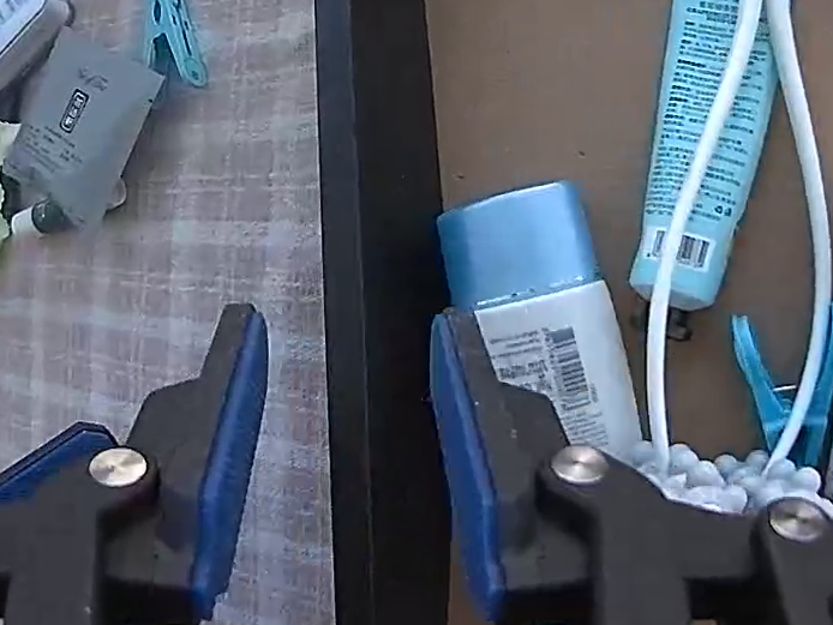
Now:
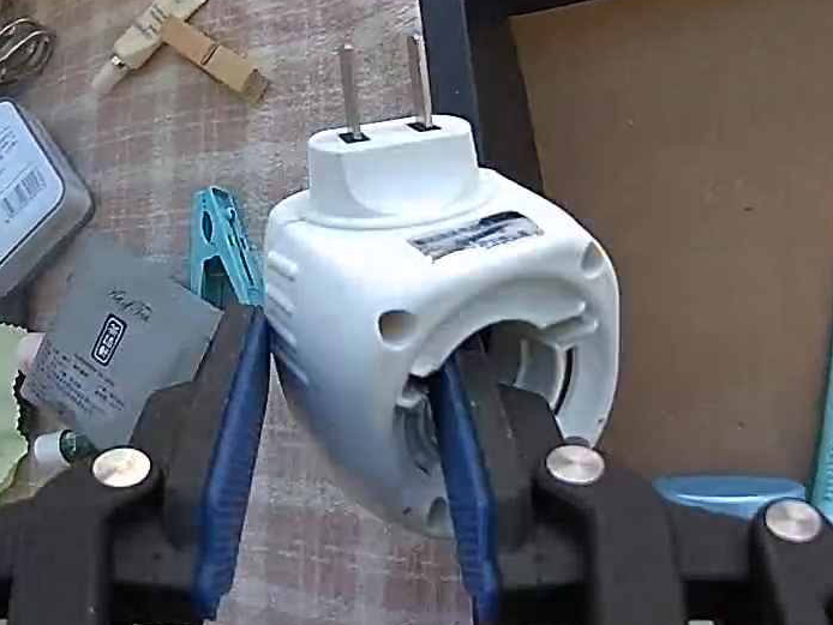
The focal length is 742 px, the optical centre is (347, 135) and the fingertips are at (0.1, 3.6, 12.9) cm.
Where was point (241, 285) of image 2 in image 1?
[182, 57]
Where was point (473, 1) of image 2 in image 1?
out of view
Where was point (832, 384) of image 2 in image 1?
[658, 112]
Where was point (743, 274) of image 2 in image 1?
[584, 22]
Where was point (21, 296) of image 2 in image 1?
[10, 97]
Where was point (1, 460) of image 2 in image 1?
out of view
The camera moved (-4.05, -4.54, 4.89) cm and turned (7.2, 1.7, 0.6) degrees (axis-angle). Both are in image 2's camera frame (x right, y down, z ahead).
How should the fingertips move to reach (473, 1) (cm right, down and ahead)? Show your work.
In image 1: out of view, so can't triangulate
Depth by eye ≈ 20.0 cm
Right of the camera = (x − centre x) × depth / focal length = (473 − 347) × 20.0 / 742 = 3.4 cm
Down from the camera = (y − centre y) × depth / focal length = (1 − 135) × 20.0 / 742 = -3.6 cm
From the fingertips = (right, down, depth) − fingertips = (3.4, -3.6, 20.0) − (0.1, 3.6, 12.9) = (3.3, -7.2, 7.1) cm
Is that point where the fingertips would close? no
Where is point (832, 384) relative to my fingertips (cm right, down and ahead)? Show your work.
In image 1: (658, 112)
Lens distortion: too large to triangulate
Depth by eye ≈ 15.0 cm
Right of the camera ≈ 12.3 cm
Down from the camera ≈ 6.3 cm
From the fingertips = (right, down, depth) − fingertips = (12.3, 6.3, 15.0) − (0.1, 3.6, 12.9) = (12.2, 2.7, 2.1) cm
Is that point where the fingertips would close? no
